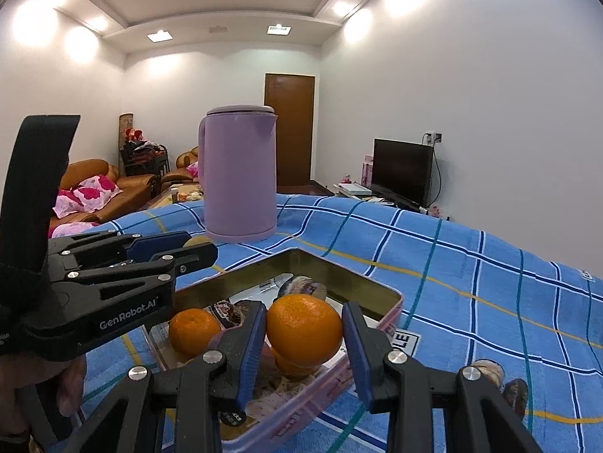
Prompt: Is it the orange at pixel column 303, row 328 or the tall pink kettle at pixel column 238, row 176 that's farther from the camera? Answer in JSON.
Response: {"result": "tall pink kettle"}

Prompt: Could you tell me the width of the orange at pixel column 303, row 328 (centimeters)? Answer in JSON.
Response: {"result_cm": 3.5}

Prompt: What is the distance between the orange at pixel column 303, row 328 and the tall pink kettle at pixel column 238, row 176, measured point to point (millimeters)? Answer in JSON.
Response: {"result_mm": 327}

